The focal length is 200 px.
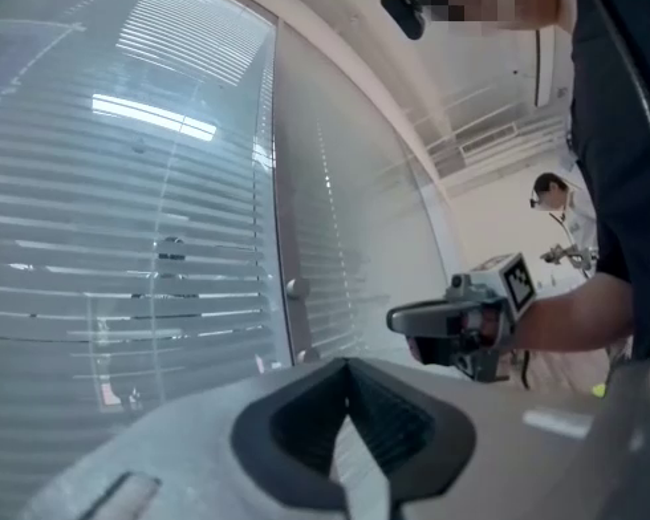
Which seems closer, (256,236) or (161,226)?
(161,226)

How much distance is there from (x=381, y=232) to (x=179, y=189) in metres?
0.53

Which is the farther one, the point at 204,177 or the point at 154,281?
the point at 204,177

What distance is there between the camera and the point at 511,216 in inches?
95.56

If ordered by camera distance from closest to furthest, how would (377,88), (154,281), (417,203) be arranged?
(154,281) < (417,203) < (377,88)

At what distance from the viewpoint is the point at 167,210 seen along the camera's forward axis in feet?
0.68

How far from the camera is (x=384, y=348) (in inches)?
17.28

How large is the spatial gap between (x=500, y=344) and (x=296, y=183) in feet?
1.34

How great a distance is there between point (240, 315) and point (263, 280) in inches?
2.28

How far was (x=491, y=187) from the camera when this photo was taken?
2.67 meters

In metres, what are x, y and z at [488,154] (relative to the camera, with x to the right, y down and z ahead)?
(2.352, -1.543, 2.189)

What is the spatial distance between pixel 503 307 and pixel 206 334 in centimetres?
32.9

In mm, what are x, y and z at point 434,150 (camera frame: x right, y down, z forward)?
(1806, -1837, 2832)

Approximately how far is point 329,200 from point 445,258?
1.06 meters

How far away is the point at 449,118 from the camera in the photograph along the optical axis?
226.1 centimetres

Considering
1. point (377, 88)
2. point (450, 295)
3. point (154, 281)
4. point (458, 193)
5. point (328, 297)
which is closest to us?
point (154, 281)

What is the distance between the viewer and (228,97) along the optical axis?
31.2 cm

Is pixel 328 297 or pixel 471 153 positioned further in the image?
pixel 471 153

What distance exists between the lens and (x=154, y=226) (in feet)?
0.63

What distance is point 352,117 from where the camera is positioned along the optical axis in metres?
0.74

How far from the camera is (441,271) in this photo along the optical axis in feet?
3.34

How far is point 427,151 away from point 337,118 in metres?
3.04

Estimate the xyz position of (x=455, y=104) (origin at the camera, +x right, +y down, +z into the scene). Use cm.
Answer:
(175.7, -214.4, 200.8)
